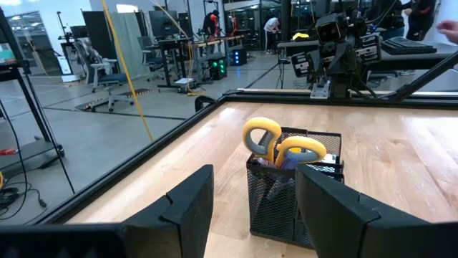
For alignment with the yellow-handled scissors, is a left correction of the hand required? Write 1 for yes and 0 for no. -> 0
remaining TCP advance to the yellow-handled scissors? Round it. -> 8 centimetres
